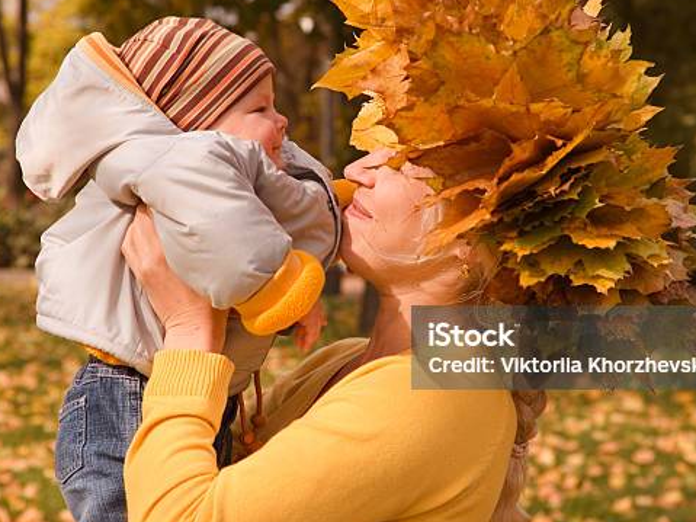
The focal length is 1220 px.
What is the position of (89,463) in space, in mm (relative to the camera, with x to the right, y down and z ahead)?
(-499, 390, 2357)

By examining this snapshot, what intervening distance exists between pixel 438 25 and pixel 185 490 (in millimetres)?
882

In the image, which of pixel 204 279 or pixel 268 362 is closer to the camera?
pixel 204 279

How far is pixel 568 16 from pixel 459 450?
79cm

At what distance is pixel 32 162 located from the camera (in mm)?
2400

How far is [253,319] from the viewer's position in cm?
217

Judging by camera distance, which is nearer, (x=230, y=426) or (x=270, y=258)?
(x=270, y=258)

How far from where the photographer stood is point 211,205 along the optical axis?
2088 millimetres

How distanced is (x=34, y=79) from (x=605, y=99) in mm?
41352

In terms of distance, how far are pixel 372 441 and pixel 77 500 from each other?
2.12ft

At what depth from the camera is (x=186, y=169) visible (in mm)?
2116

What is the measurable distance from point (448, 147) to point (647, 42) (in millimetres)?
14813

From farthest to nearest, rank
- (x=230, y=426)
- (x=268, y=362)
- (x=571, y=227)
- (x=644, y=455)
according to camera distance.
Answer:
(x=268, y=362) → (x=644, y=455) → (x=230, y=426) → (x=571, y=227)

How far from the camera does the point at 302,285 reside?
216 centimetres

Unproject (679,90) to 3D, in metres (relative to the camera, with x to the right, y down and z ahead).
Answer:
(3.95, -2.03, 14.60)

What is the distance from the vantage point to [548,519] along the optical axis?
6211mm

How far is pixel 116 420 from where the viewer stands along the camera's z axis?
93.8 inches

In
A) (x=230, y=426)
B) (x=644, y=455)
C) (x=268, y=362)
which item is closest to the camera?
(x=230, y=426)

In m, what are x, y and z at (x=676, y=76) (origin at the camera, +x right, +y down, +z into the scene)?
(4.52, -2.54, 16.85)

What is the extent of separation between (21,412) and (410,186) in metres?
6.84

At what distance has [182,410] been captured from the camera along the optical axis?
83.5 inches

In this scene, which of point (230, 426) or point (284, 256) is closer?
point (284, 256)

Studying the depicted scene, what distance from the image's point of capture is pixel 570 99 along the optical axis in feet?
6.70
